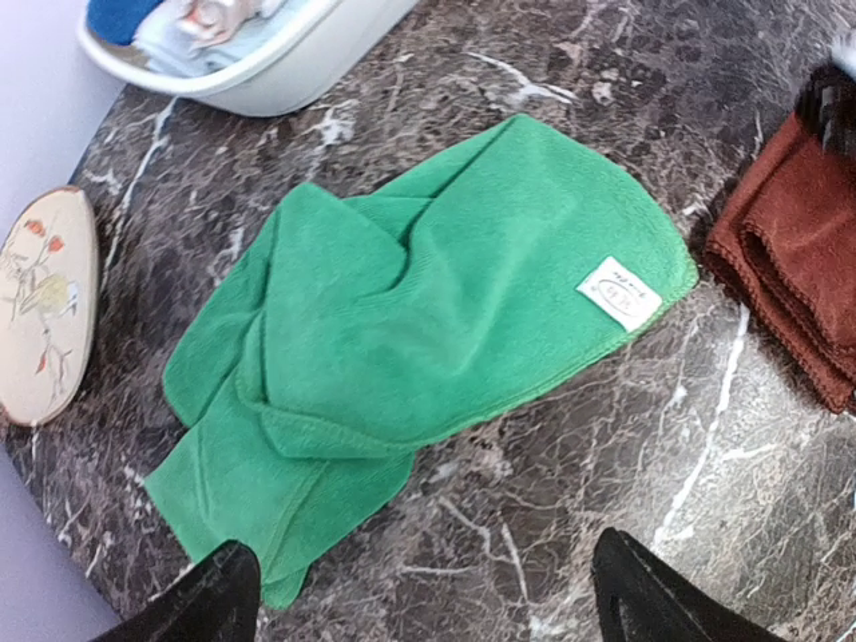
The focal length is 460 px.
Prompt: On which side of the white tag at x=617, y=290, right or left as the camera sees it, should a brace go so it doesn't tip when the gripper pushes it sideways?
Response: right

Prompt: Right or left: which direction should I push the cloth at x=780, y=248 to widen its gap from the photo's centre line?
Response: right

